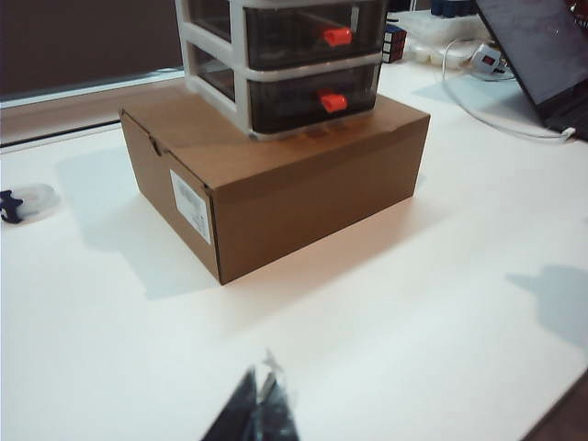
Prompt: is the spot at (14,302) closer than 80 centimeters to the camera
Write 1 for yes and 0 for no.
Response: 1

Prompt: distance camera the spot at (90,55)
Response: 63.3 centimeters.

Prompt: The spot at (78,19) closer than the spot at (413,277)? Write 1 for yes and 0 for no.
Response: 0

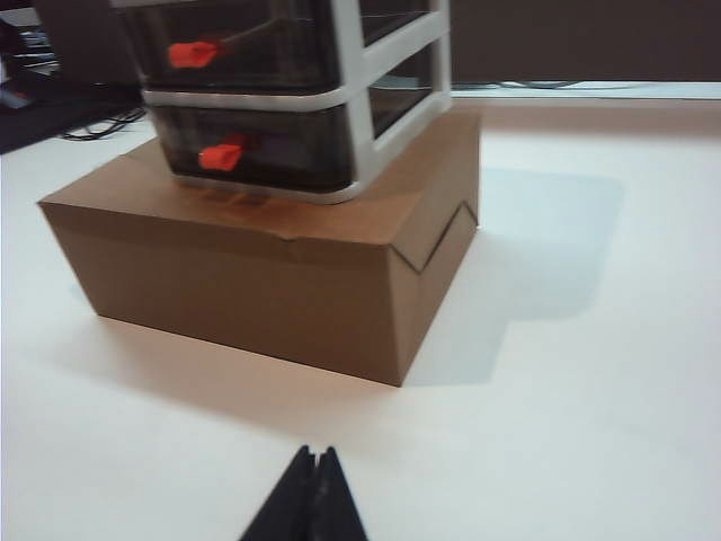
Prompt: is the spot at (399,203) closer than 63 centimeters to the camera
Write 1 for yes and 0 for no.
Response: 1

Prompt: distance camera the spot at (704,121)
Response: 51.2 centimeters.

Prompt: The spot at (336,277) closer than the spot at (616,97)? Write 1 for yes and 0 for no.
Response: 1

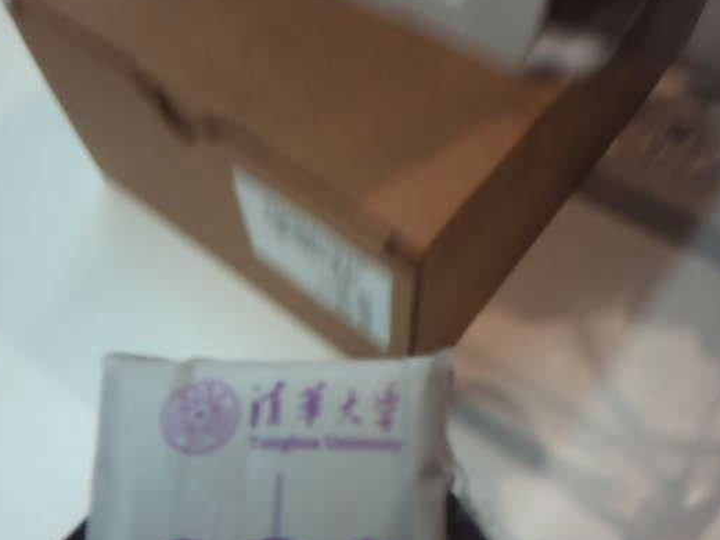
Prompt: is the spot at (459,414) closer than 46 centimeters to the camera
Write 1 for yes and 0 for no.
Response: 1

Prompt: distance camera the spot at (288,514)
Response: 7.4 centimeters.

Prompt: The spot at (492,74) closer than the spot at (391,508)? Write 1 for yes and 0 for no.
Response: 0

